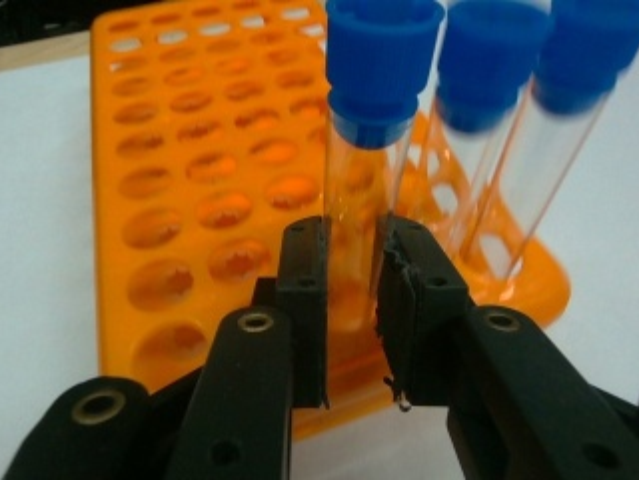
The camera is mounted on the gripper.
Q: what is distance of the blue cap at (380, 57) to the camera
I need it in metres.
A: 0.049 m
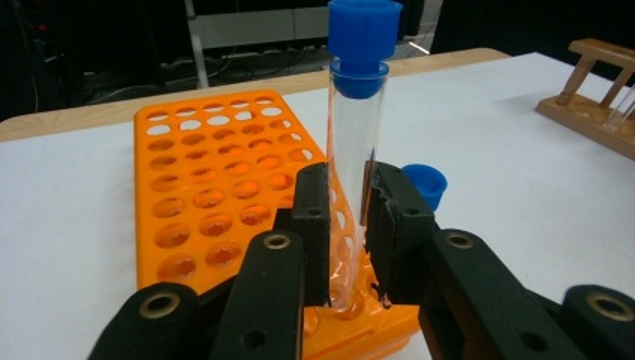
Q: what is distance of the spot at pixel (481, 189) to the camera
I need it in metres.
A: 0.288 m
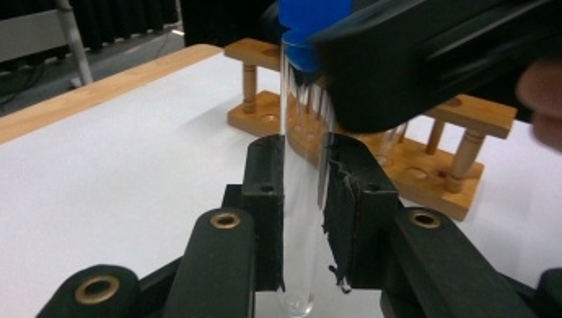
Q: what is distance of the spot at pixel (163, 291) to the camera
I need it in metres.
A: 0.068 m
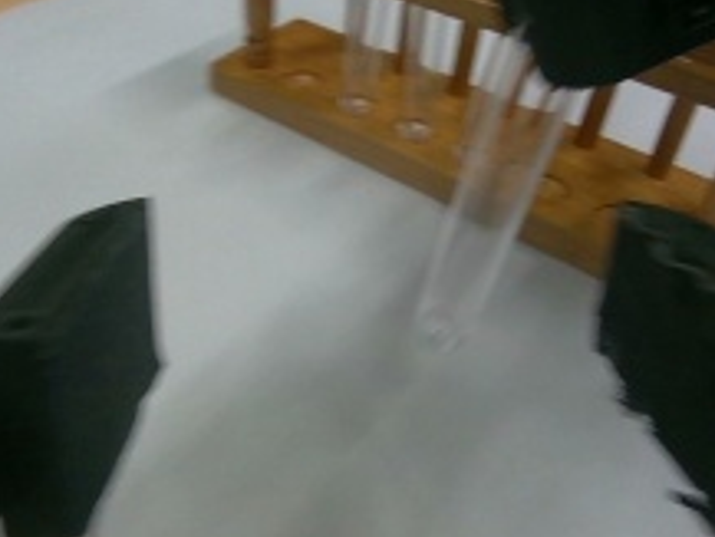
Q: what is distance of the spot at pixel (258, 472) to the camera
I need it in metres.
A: 0.204 m
